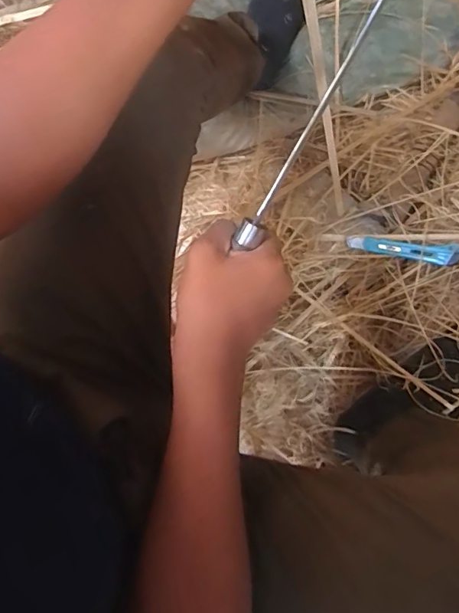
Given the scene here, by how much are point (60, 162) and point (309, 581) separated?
0.31m

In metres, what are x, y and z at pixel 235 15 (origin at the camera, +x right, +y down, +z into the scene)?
(0.007, -0.435, 0.624)

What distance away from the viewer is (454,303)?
0.66 m

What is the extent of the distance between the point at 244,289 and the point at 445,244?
0.41 meters

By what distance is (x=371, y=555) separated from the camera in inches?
12.28

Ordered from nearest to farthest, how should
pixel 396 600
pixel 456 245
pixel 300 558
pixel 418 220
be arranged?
pixel 396 600 < pixel 300 558 < pixel 456 245 < pixel 418 220

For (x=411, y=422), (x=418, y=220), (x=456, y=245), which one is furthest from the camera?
(x=418, y=220)

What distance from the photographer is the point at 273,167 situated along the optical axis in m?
0.79

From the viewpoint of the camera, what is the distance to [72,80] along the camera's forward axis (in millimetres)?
278

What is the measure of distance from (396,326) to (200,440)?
1.430 feet

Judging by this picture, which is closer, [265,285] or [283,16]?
[265,285]

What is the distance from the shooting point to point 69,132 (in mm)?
294

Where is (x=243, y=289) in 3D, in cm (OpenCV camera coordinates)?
(1.3, -1.7, 36.4)

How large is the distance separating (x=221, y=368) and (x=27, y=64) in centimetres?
24.2

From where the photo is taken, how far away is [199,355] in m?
0.36

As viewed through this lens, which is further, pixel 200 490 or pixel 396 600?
pixel 200 490

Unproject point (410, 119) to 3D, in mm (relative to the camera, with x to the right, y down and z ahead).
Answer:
(314, -324, 724)

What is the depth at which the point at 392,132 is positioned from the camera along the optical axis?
734 mm

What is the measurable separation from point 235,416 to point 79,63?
26.1 centimetres

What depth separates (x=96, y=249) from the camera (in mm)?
437

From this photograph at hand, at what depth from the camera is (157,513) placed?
338 millimetres

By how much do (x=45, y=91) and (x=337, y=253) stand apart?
50.2cm

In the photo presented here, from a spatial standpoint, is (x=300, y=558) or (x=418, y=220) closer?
(x=300, y=558)
